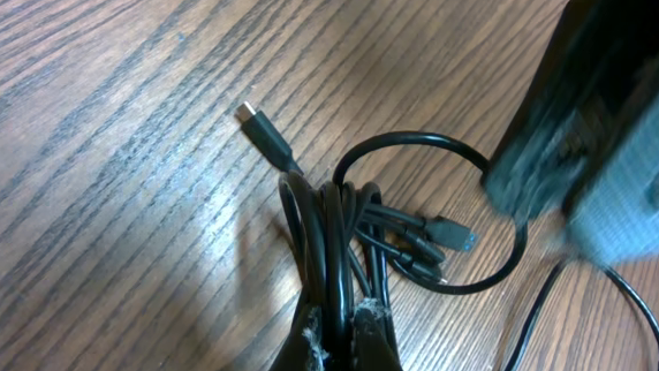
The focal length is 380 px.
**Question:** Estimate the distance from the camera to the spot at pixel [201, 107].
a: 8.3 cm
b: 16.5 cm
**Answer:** b

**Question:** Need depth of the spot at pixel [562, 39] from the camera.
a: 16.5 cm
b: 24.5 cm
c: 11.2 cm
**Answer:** c

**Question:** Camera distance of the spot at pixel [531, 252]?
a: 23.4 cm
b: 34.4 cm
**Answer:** a

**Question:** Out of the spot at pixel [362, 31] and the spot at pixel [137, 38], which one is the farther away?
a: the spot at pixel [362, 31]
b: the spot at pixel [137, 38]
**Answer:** a

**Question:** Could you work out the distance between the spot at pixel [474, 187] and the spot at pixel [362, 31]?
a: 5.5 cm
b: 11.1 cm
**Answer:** b

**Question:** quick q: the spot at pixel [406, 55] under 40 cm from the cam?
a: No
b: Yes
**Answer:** b

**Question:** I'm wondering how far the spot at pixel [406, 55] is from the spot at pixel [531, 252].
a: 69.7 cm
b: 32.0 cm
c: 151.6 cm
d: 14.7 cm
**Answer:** d

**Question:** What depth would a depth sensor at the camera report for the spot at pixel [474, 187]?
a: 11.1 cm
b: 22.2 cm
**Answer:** b

